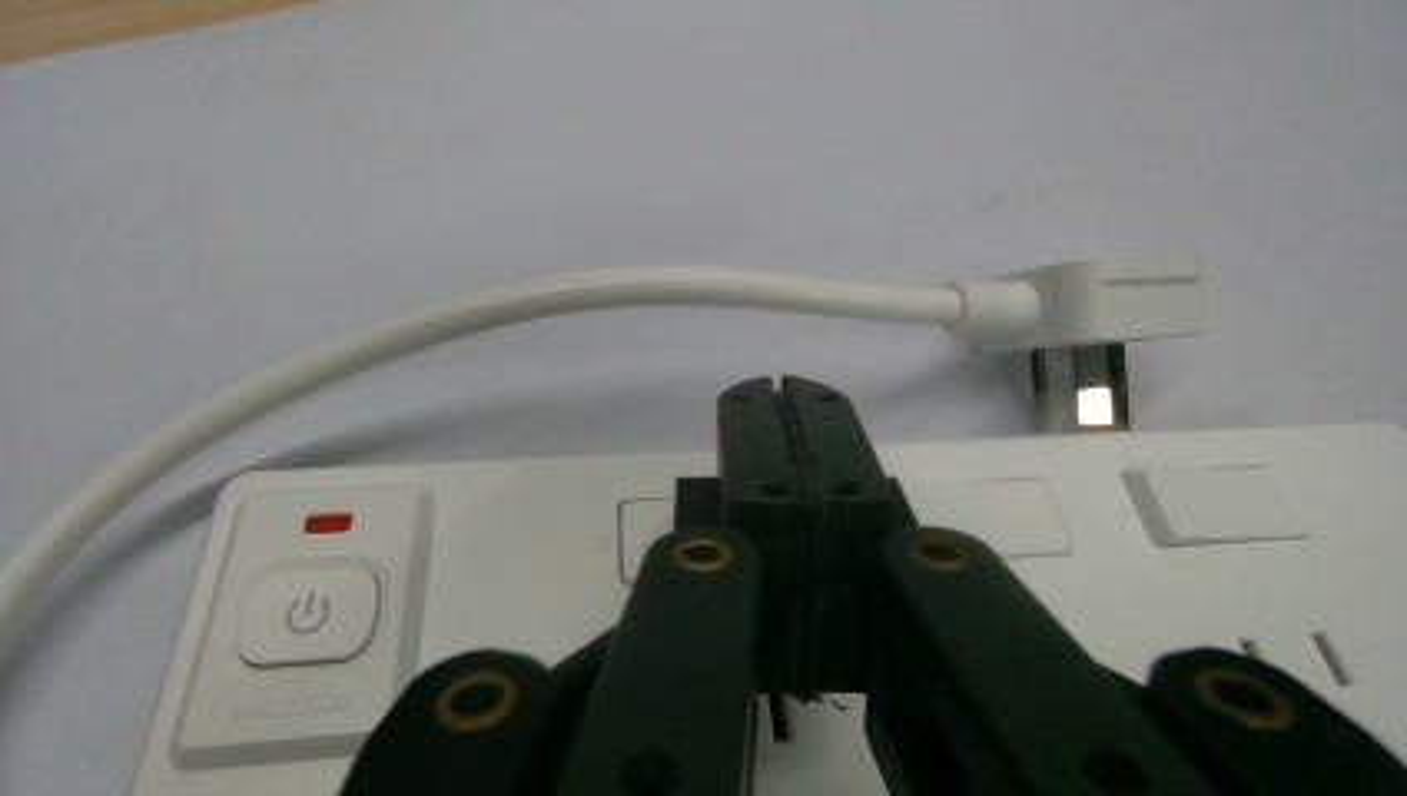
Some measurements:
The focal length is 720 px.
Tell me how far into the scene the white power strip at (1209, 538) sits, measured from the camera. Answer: 12.1 cm
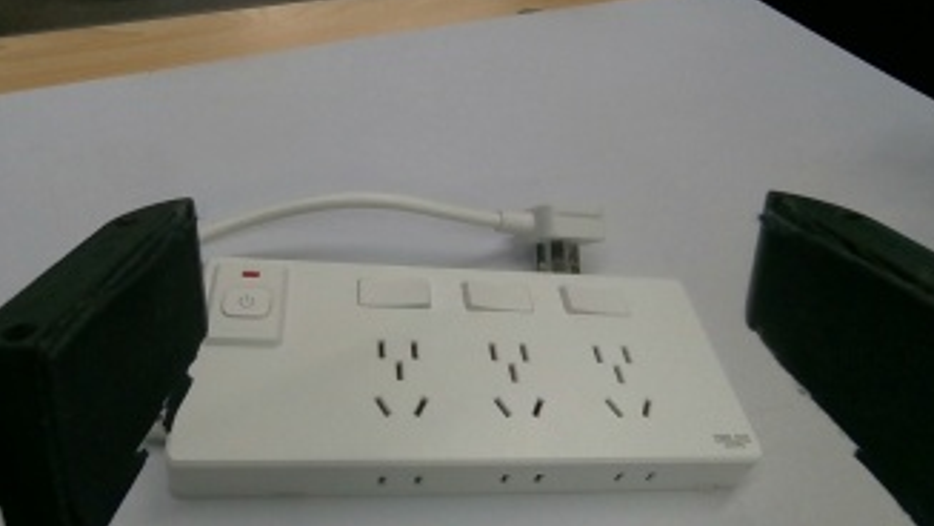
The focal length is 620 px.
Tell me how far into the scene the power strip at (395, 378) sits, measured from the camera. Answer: 22.8 cm
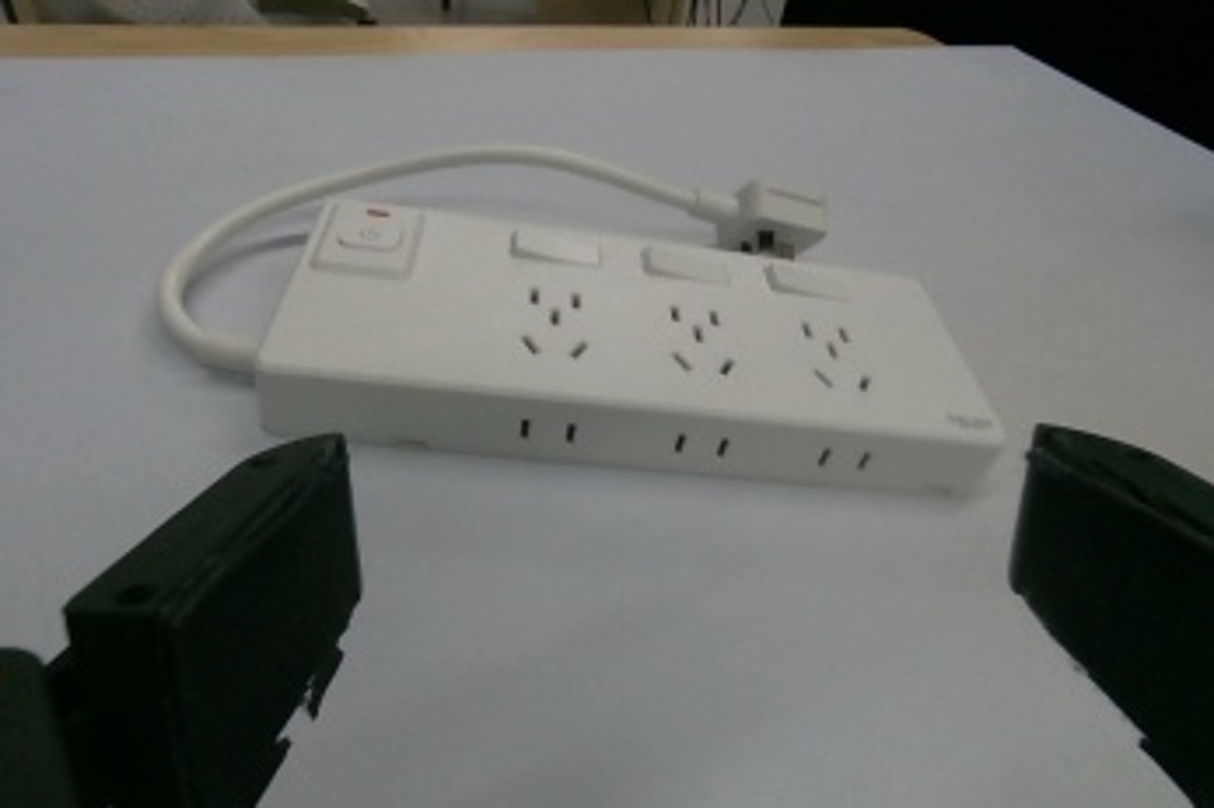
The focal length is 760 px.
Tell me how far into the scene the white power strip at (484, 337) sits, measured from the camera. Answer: 21.5 cm
